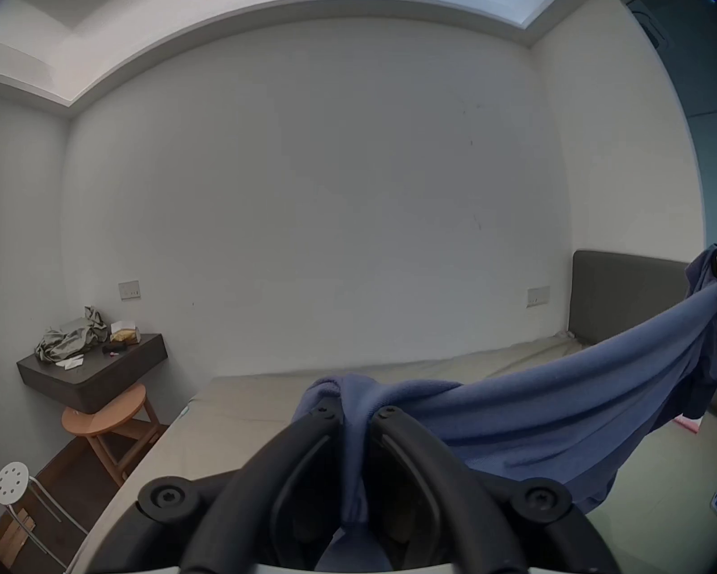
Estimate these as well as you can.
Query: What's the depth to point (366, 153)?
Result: 1.000m.
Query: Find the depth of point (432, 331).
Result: 1.155m.
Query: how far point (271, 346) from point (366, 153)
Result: 0.962m.
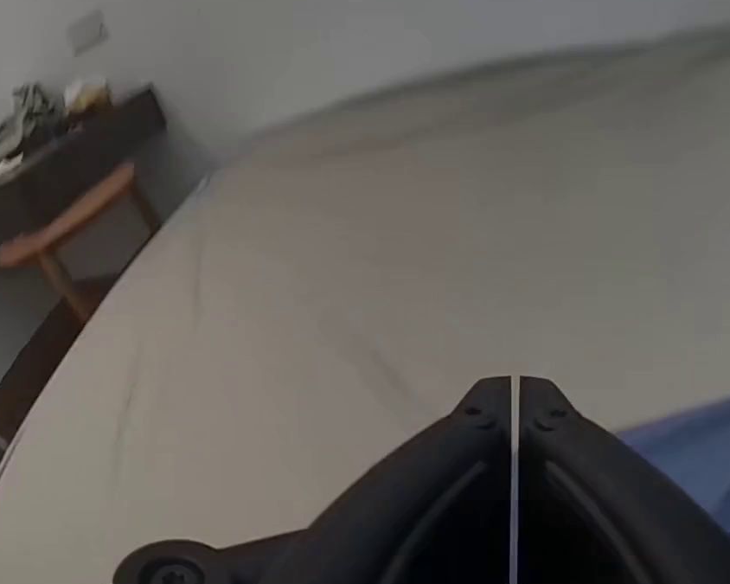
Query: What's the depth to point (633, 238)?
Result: 0.462m.
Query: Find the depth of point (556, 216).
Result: 0.540m.
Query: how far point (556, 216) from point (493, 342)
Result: 0.193m.
